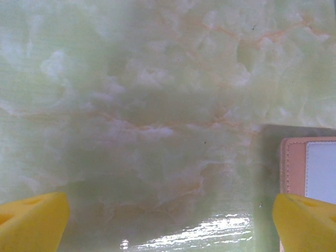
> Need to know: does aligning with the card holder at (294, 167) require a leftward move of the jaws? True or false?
False
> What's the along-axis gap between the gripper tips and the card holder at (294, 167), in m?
0.029
